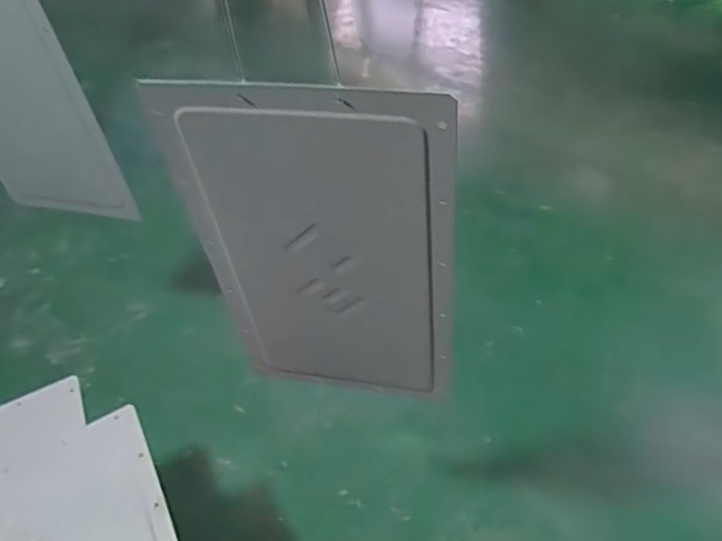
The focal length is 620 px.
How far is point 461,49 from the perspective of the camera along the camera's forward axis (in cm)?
265.4

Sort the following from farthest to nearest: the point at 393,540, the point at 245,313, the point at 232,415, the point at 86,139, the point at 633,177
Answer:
the point at 633,177, the point at 232,415, the point at 393,540, the point at 86,139, the point at 245,313

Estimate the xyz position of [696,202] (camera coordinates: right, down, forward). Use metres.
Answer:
(0.992, -0.201, 1.833)

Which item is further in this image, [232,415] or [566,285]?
[566,285]

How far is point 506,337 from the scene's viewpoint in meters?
1.697

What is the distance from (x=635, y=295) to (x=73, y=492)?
1.462 m

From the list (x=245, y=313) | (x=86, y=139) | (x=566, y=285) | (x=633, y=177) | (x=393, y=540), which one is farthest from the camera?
(x=633, y=177)

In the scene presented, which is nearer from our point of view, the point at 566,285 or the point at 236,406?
the point at 236,406

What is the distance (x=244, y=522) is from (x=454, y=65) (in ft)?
6.194

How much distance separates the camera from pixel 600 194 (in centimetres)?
200.9

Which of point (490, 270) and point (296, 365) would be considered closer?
point (296, 365)

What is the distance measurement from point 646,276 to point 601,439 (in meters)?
0.502

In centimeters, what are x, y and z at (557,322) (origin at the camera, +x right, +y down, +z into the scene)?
(54.4, 14.6, 172.0)

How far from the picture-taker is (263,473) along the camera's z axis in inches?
58.87

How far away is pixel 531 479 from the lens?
1.482 metres

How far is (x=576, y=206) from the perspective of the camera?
6.549ft

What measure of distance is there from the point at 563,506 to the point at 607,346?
0.460 meters

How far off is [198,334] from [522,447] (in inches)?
36.50

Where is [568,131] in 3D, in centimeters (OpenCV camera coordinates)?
(82.3, -55.1, 246.1)

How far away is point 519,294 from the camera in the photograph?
5.793 feet

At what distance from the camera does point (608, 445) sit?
153.1cm

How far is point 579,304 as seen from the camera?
1746 mm

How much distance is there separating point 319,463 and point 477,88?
171.2cm
